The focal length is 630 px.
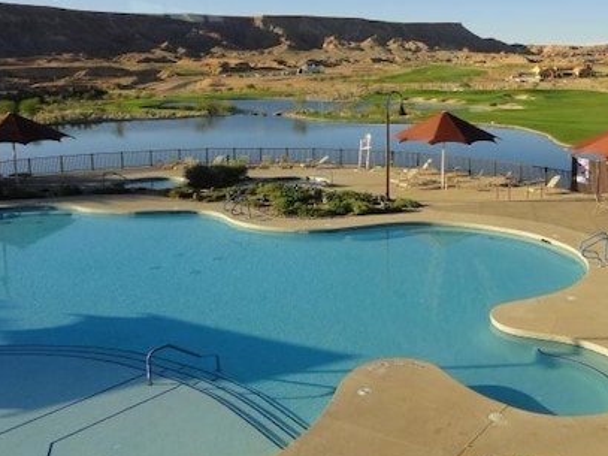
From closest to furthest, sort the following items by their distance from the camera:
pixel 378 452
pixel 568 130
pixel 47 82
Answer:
pixel 378 452
pixel 568 130
pixel 47 82

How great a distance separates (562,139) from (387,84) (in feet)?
160

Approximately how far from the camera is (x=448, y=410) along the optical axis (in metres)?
7.43

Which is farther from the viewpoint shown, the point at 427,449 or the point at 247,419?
the point at 247,419

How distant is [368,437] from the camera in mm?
6947

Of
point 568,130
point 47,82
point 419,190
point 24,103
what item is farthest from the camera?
point 47,82

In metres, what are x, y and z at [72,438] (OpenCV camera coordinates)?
(-2.76, 2.51, 8.07)

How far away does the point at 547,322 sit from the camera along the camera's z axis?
988 cm

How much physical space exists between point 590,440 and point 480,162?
64.6ft

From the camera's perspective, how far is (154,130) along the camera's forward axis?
4127 centimetres

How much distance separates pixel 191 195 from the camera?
800 inches

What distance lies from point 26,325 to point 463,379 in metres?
7.64

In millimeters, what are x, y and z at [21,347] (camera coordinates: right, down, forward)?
(-4536, 1902, 10828)

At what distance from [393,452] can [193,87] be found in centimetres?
7382

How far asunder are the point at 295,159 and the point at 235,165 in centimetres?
800

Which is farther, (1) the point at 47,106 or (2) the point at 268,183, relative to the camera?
(1) the point at 47,106

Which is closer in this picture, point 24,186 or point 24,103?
point 24,186

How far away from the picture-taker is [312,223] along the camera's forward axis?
16439 mm

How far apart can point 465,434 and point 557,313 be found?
4.15m

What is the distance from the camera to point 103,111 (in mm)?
50651

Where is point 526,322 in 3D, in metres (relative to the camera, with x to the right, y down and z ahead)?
(3.56, 1.50, 9.96)

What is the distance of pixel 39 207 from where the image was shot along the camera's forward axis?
19863 mm

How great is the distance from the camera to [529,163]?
26.2m
